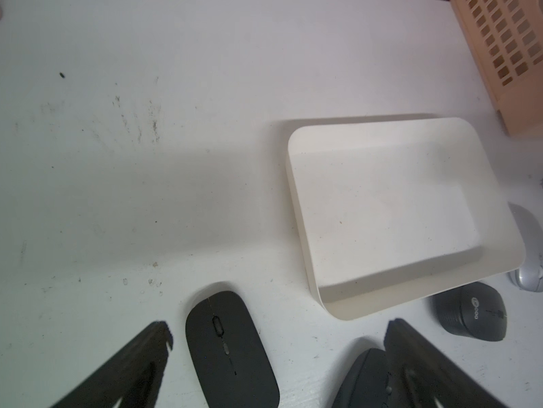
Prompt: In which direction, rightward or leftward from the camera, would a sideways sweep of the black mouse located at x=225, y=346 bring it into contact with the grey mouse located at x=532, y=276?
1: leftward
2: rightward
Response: 2

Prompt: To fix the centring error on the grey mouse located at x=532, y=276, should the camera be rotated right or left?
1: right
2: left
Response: 1

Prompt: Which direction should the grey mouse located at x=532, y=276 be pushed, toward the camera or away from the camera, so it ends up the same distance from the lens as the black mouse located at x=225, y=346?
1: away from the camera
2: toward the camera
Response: 2

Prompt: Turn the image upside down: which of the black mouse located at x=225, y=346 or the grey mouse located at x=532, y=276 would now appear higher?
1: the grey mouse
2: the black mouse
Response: 2

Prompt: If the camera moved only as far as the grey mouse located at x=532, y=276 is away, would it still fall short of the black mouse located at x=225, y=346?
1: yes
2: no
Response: 2

